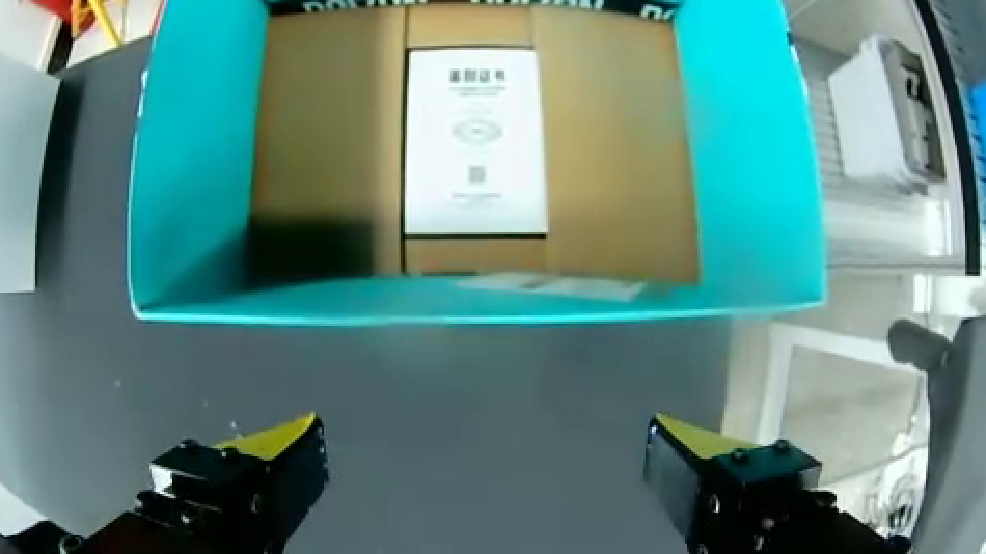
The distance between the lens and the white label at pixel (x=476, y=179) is 34.7 cm.
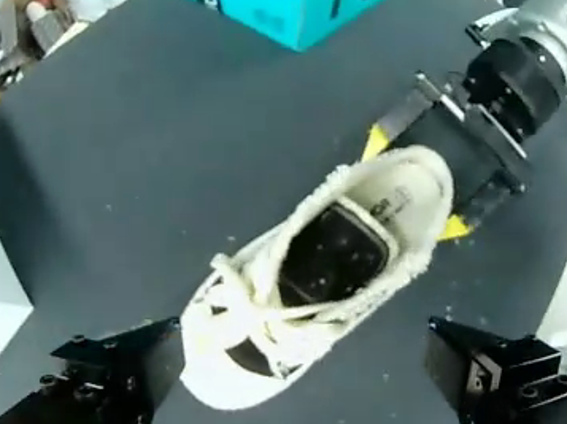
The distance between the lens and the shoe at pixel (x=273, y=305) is 18.3 cm.
